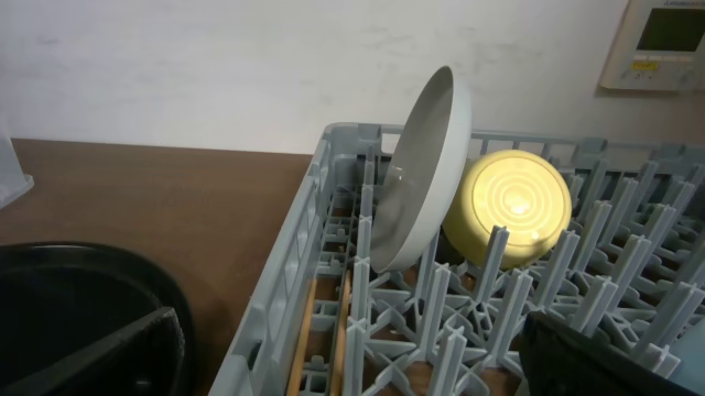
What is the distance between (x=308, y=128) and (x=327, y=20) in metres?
0.17

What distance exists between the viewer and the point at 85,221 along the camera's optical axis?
0.44 m

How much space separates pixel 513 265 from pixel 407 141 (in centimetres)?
17.1

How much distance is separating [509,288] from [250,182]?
0.41 meters

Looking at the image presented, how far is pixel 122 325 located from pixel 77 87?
1.678ft

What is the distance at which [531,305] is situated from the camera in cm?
31.5

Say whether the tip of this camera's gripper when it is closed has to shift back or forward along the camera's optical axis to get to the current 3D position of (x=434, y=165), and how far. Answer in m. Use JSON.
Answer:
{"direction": "forward", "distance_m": 0.152}

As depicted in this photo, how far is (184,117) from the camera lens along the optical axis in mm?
622

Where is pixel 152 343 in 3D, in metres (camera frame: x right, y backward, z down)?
(-0.045, -0.081, 0.034)

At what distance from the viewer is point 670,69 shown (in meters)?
0.53

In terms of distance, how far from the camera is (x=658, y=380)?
0.06 m

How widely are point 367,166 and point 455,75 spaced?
206mm

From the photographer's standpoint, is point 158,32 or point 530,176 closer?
point 530,176

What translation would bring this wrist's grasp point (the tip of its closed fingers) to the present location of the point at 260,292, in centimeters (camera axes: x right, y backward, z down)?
(-5.0, -10.7, 1.9)

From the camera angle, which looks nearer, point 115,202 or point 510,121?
point 115,202

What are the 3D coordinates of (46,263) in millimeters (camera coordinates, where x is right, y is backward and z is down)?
(-305, -357, 67)

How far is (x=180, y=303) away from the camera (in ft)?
1.00

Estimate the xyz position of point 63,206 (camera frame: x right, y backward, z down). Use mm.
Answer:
(-377, -467, 12)

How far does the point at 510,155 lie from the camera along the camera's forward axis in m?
0.34

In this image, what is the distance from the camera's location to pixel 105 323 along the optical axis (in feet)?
0.98

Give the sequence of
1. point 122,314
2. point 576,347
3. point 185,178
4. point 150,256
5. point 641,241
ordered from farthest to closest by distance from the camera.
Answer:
point 185,178, point 150,256, point 122,314, point 641,241, point 576,347

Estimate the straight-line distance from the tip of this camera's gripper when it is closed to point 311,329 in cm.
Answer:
22.1

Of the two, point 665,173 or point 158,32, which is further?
point 158,32

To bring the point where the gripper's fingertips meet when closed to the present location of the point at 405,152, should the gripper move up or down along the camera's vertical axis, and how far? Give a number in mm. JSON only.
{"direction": "up", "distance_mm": 86}

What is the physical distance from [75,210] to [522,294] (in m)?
0.52

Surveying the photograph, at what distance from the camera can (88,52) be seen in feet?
1.90

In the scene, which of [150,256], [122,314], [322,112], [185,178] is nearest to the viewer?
[122,314]
